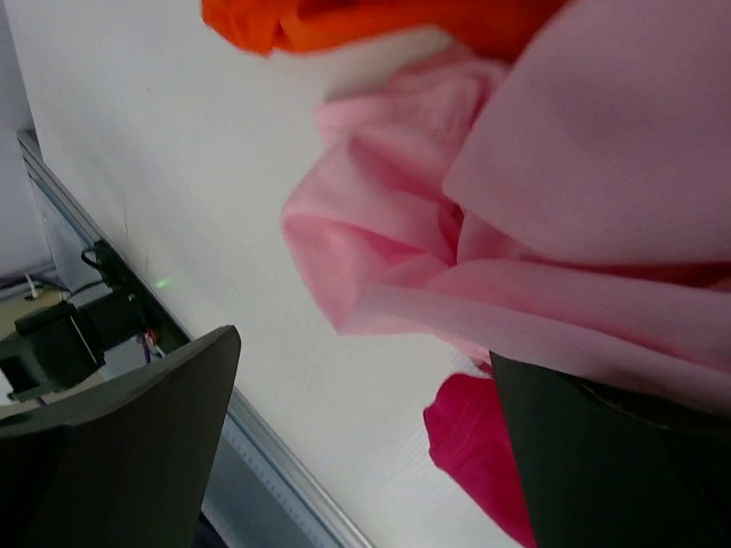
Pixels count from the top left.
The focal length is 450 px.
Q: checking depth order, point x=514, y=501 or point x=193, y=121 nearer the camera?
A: point x=514, y=501
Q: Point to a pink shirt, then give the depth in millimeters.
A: x=537, y=194, 107 mm
